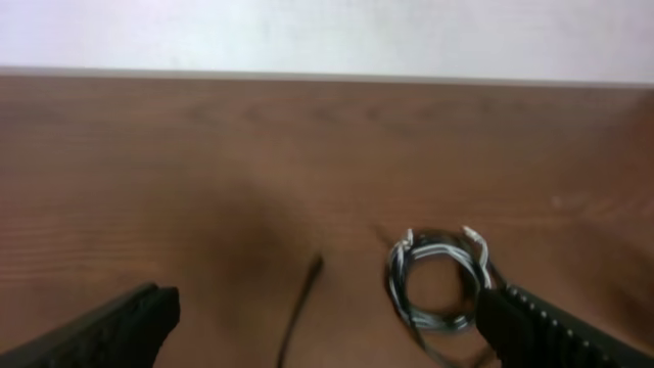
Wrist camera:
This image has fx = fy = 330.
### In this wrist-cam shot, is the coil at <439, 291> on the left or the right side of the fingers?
right

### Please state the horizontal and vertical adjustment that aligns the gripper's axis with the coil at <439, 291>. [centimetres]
13.2 to the right and 21.8 down

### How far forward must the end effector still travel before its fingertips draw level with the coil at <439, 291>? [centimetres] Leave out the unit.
23.0

